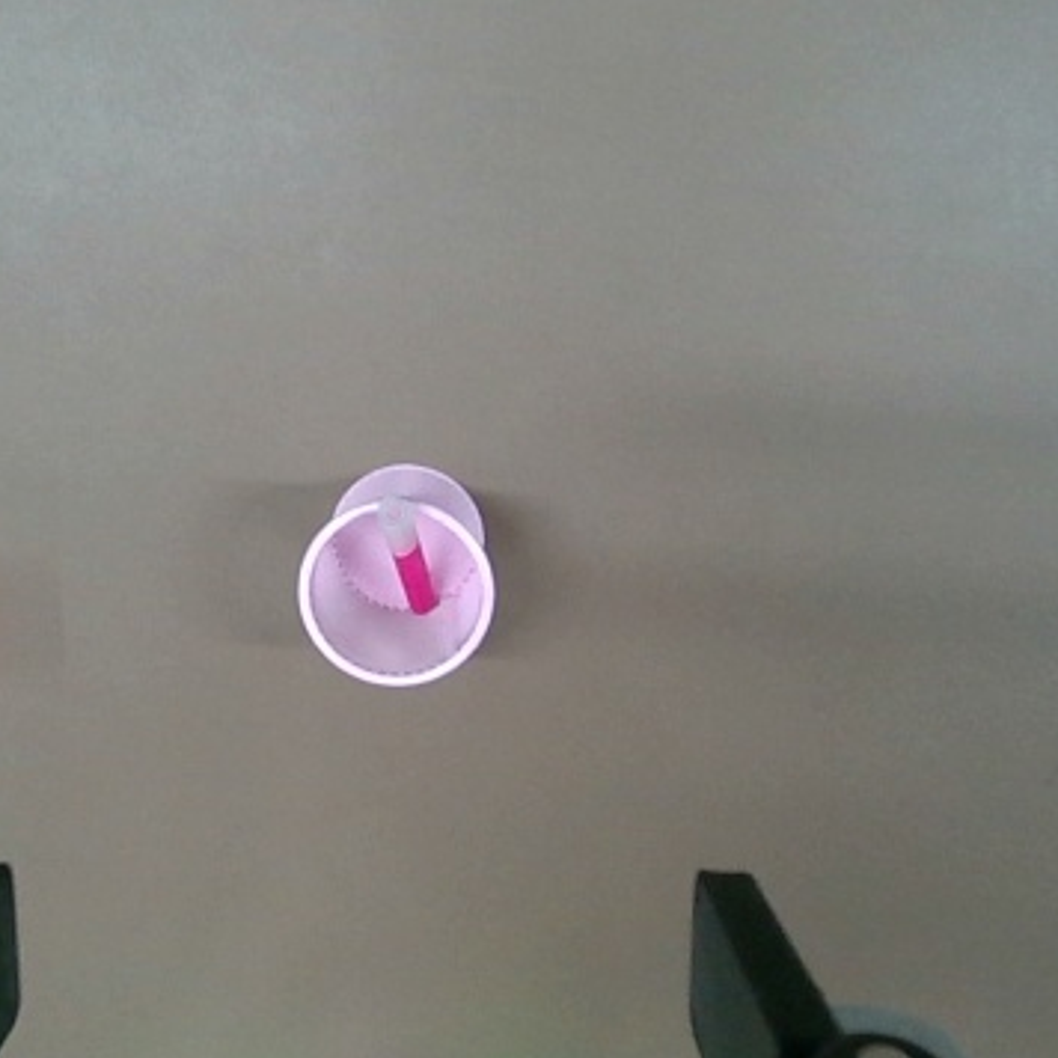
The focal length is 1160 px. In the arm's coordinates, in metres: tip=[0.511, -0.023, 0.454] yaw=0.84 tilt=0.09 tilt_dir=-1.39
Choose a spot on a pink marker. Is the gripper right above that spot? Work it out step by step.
Pink marker: pixel (396, 515)
Spot straight below the gripper: (447, 518)
Error right in the image ~ -0.024 m
Error up in the image ~ 0.000 m
Image right, in the arm's axes = (cos(yaw), sin(yaw)) = (cos(0.84), sin(0.84)) = (0.667, 0.745)
Image up, in the arm's axes = (-sin(yaw), cos(yaw)) = (-0.745, 0.667)
Move = error right * image right + error up * image up = -0.024 * (0.667, 0.745) + 0.000 * (-0.745, 0.667) = (-0.016, -0.018) m
Goal = tip + move = (0.511, -0.023) + (-0.016, -0.018) = (0.495, -0.041) m
Distance to move = sqrt((-0.016)**2 + (-0.018)**2) = 0.024 m
Lined up (within 0.02 m)? 0.024 >= 0.02, so no
